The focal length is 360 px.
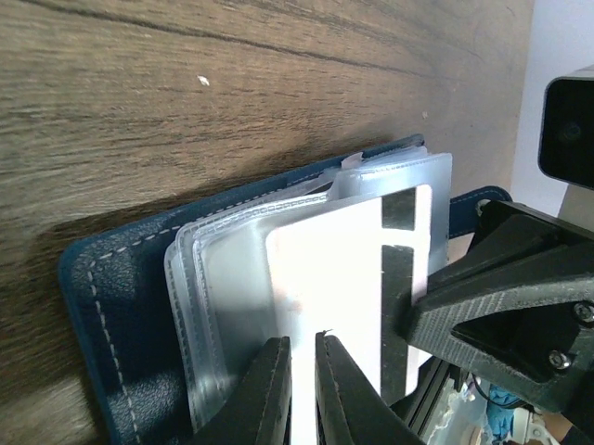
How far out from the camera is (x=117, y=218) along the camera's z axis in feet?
0.216

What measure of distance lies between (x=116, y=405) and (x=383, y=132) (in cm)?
13.5

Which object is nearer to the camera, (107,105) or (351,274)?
(107,105)

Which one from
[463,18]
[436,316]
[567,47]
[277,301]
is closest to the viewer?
[277,301]

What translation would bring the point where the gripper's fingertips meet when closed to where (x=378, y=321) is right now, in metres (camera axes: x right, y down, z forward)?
(0.024, -0.004, 0.022)

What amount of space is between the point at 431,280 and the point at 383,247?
0.032m

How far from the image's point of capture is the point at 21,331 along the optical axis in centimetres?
5.6

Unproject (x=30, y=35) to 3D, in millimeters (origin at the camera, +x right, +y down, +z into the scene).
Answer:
(-39, -27, 52)

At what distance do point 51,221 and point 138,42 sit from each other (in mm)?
35

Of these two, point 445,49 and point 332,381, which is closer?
point 332,381

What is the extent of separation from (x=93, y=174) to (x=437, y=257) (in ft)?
0.435

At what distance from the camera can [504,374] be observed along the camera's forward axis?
0.423ft

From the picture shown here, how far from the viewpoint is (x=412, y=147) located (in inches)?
5.90

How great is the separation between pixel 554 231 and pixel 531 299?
0.138 ft

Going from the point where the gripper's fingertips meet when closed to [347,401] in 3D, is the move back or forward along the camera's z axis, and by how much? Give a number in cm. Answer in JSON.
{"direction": "back", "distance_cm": 3.6}

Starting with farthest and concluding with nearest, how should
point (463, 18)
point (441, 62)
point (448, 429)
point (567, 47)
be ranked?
point (567, 47) → point (448, 429) → point (463, 18) → point (441, 62)

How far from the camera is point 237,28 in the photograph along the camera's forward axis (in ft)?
0.270

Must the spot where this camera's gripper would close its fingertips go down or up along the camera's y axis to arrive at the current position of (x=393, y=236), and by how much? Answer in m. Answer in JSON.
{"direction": "up", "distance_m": 0.031}

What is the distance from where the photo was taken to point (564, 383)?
0.429 ft

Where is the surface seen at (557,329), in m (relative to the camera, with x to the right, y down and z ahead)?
(0.093, 0.038, 0.130)

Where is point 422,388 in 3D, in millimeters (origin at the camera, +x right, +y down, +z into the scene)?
(93, 125, 276)

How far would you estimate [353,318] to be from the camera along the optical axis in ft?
0.365

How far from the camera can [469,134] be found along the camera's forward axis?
29.6cm

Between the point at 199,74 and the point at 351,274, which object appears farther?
the point at 351,274

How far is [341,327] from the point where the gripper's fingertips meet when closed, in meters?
0.019

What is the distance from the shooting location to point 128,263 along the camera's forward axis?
6.5 cm

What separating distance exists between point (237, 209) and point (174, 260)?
1.9 centimetres
